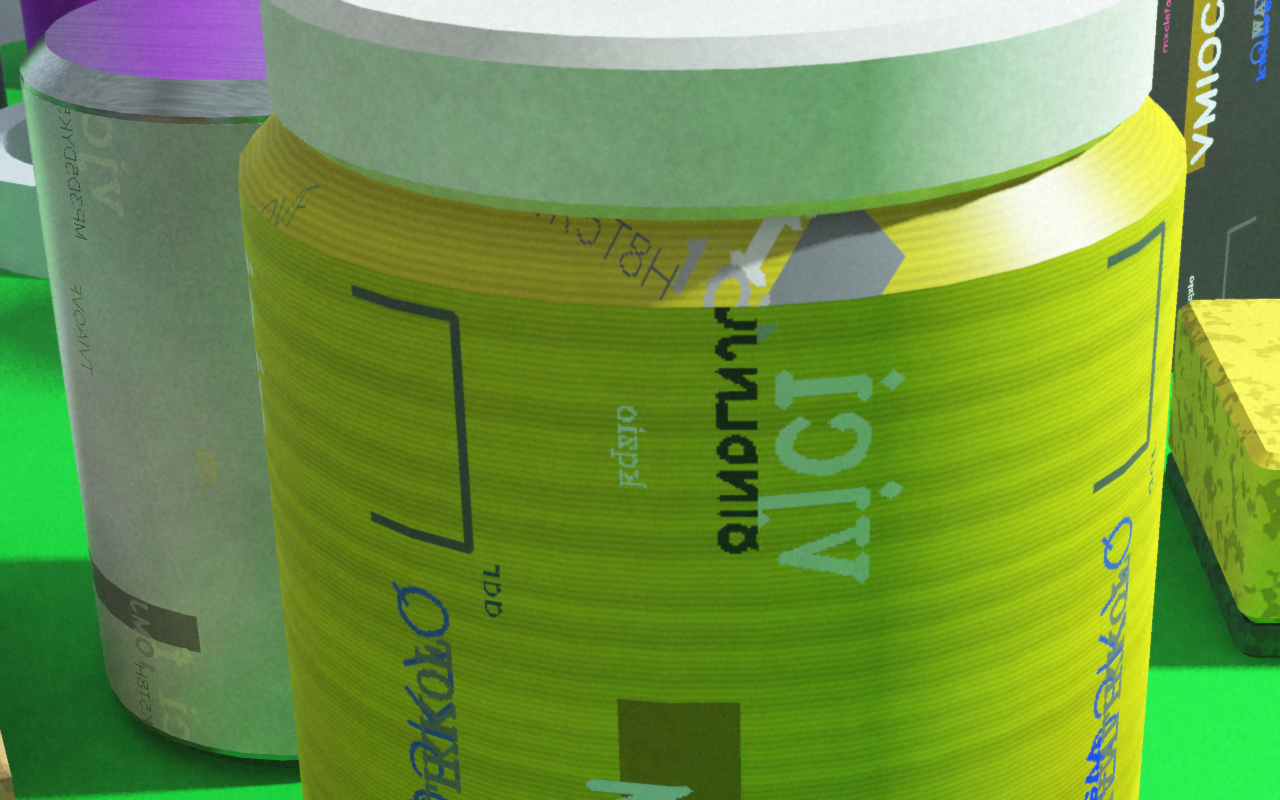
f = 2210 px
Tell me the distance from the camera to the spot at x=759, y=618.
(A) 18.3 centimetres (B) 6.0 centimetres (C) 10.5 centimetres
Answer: A
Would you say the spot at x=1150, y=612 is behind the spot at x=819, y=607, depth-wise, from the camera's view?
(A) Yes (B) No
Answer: A
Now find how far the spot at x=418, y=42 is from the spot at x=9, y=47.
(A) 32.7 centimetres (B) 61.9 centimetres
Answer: B
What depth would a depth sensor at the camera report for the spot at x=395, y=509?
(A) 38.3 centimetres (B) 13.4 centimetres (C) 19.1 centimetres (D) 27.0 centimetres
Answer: C
